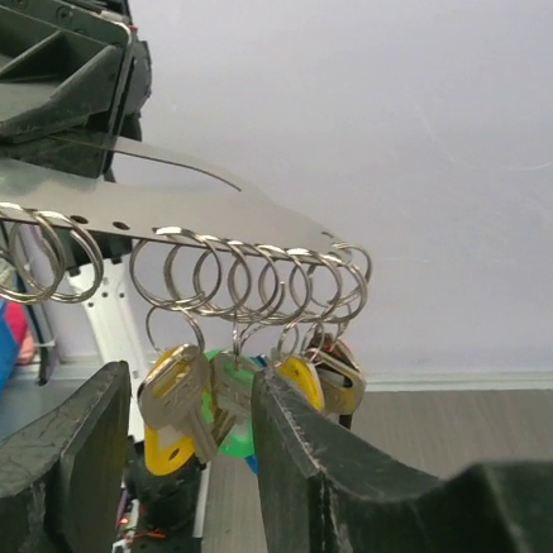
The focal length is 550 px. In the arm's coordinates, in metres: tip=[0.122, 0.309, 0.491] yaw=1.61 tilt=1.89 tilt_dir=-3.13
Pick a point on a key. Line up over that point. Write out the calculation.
Key: at (171, 392)
Going straight down, the gripper lands at: (188, 376)
Gap right in the picture ≈ -0.006 m
Gap up in the picture ≈ 0.002 m
Picture right, in the arm's axes = (cos(yaw), sin(yaw)) = (cos(1.61), sin(1.61)) = (-0.039, 0.999)
Picture up, in the arm's axes = (-sin(yaw), cos(yaw)) = (-0.999, -0.039)
Move = gap right · picture right + gap up · picture up = -0.006 · (-0.039, 0.999) + 0.002 · (-0.999, -0.039) = (-0.002, -0.006) m
Goal = tip + move = (0.122, 0.309) + (-0.002, -0.006) = (0.120, 0.303) m
Length of the move = √((-0.002)² + (-0.006)²) = 0.006 m
Lined up already (within 0.02 m)? 0.006 < 0.02, so yes
